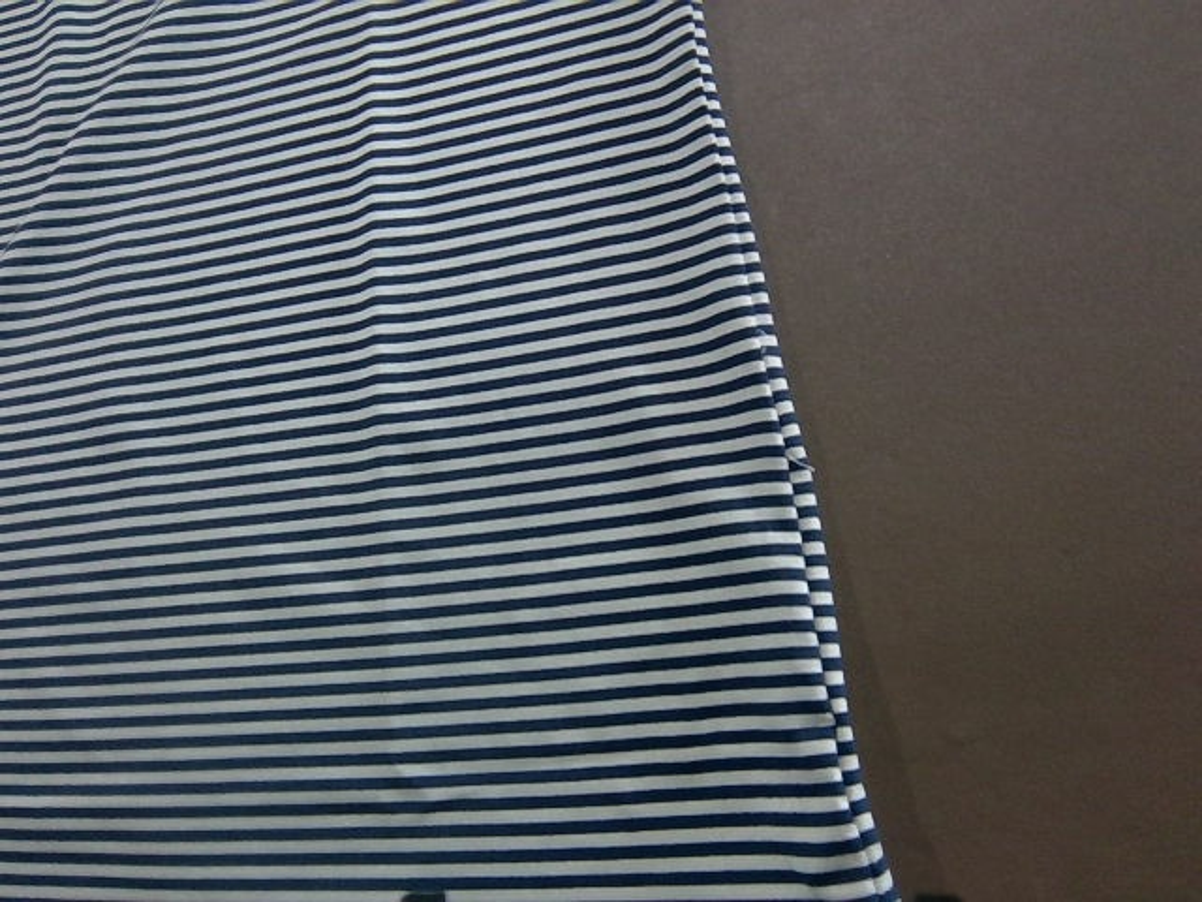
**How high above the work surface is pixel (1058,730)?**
about 0.0 inches

